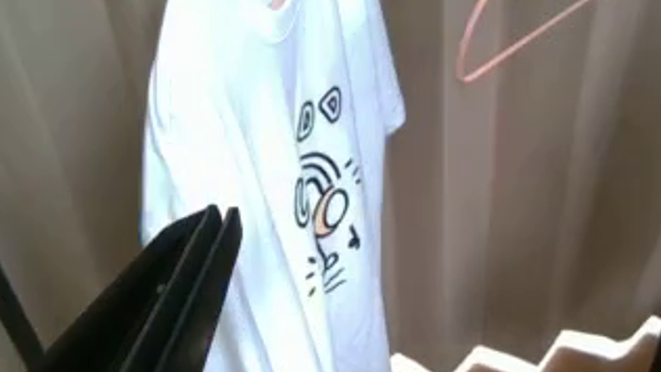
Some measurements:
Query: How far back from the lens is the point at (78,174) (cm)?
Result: The point at (78,174) sits about 108.3 cm away.
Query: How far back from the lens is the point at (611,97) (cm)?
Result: The point at (611,97) sits about 105.1 cm away.
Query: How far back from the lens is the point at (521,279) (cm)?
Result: The point at (521,279) sits about 128.2 cm away.
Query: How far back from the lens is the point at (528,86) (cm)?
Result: The point at (528,86) sits about 103.8 cm away.
